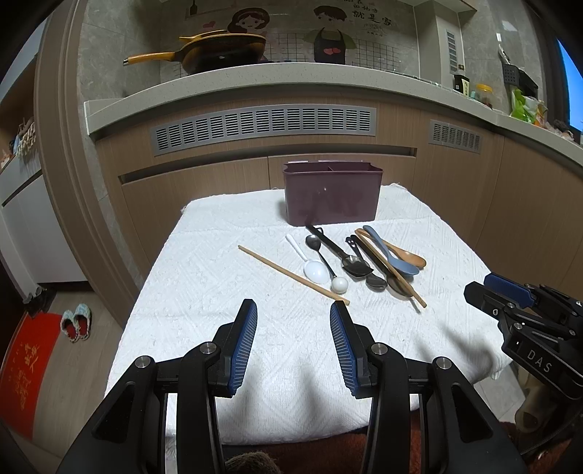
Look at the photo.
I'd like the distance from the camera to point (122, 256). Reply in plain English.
Somewhere near 57.2 centimeters.
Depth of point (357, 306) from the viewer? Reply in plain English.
That's 26.4 centimeters.
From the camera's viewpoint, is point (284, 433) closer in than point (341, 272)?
Yes.
